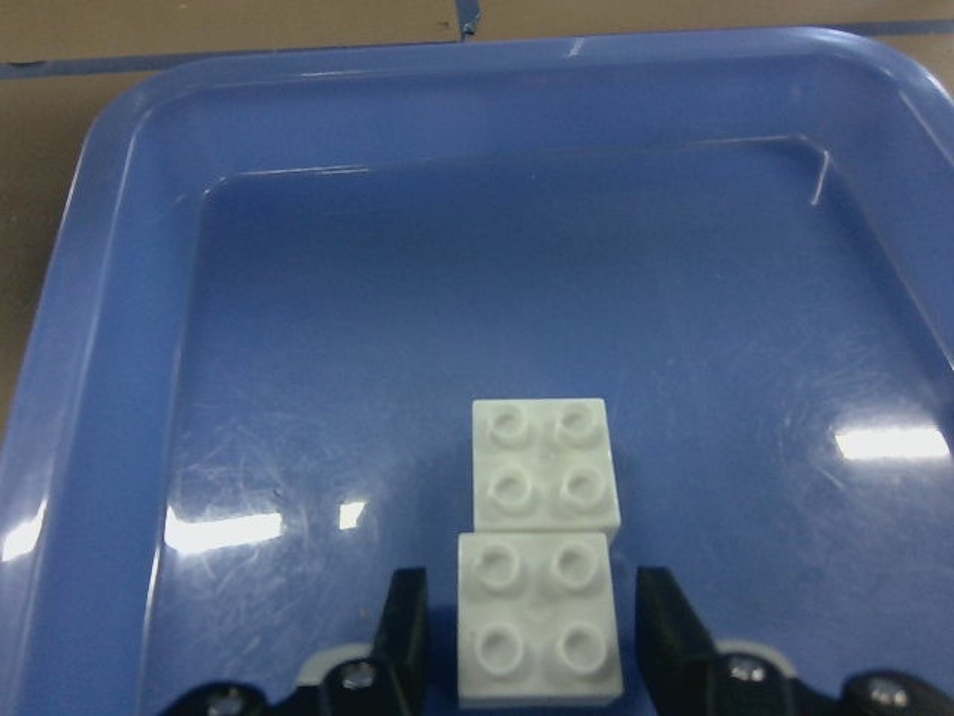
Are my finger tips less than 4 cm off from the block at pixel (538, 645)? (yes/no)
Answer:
Yes
